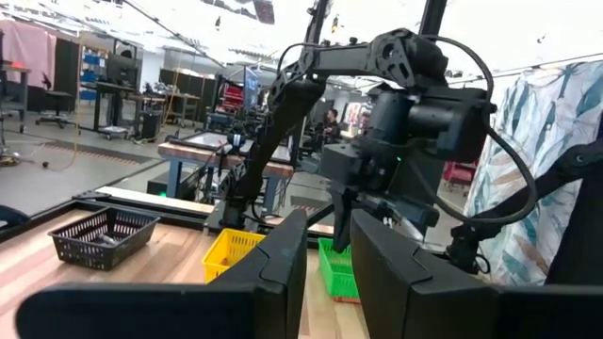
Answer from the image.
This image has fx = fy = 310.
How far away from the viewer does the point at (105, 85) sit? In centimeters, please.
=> 475.7 cm
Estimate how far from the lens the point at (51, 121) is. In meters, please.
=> 5.089 m
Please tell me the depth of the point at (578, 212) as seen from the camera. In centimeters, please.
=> 151.4 cm
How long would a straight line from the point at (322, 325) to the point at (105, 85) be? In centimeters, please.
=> 555.1 cm
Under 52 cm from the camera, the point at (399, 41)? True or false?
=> true
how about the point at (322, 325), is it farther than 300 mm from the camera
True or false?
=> true
